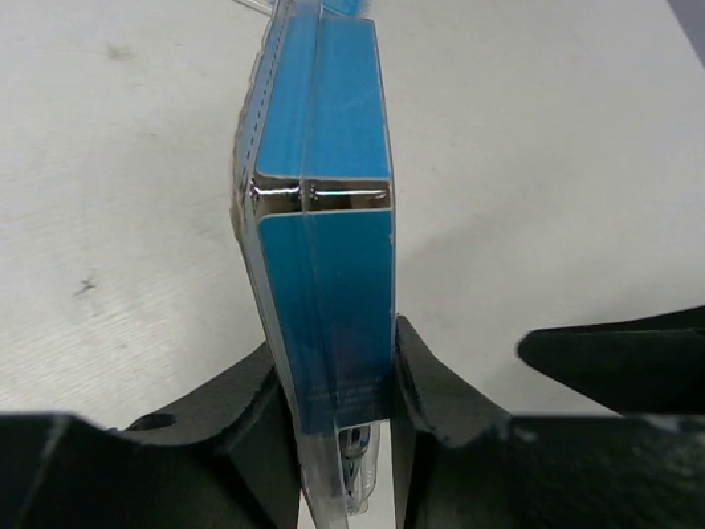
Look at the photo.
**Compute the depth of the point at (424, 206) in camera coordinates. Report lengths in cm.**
43.2

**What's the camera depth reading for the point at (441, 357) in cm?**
40.6

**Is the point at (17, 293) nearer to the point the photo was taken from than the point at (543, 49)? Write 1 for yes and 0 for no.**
1

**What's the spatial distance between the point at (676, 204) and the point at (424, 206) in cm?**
30.1

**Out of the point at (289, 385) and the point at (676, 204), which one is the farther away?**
point at (676, 204)

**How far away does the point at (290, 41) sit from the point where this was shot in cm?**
11.0

